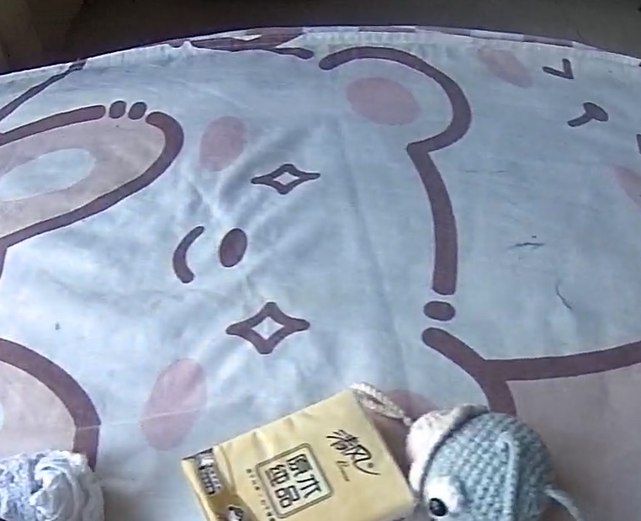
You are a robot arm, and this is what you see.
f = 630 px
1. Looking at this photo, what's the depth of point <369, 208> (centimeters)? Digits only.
34.1
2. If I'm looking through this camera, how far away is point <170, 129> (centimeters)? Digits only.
38.6
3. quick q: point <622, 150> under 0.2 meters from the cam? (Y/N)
N
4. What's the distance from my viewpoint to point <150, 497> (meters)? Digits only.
0.240
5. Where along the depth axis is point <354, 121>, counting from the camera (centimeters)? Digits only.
38.7
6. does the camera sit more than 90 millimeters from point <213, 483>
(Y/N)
Y
